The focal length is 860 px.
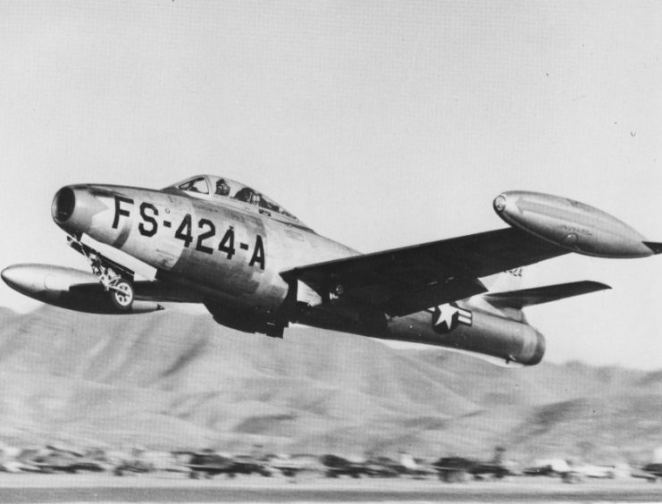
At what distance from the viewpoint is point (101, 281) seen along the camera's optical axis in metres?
13.5

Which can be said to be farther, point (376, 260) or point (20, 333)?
point (20, 333)

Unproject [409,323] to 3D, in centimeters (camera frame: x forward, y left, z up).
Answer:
(1680, -154, -141)

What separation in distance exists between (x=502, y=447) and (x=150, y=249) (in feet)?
144

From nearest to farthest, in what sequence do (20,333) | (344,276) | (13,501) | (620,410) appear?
(13,501) < (344,276) < (620,410) < (20,333)

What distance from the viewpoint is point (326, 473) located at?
66.1 ft

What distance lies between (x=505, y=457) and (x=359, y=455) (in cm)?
860

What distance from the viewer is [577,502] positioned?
1555 cm

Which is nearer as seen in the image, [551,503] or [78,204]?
[78,204]

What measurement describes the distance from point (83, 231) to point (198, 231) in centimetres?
183

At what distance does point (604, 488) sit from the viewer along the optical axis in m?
18.8

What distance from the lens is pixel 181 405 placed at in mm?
62969

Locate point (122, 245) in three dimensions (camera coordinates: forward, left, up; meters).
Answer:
(13.27, 3.23, 0.10)

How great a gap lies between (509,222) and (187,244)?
508 cm

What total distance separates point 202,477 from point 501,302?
754 cm

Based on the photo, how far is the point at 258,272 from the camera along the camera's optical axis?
1449 centimetres

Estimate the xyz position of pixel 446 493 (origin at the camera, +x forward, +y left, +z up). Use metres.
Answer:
(16.42, -2.21, -4.64)

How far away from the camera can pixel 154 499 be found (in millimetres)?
13492

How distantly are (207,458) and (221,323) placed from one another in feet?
25.2

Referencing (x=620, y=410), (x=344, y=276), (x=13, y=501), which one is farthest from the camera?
(x=620, y=410)

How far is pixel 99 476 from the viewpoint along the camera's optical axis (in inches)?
706

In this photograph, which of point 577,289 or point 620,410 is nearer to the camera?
point 577,289

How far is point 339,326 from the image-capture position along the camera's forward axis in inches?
633
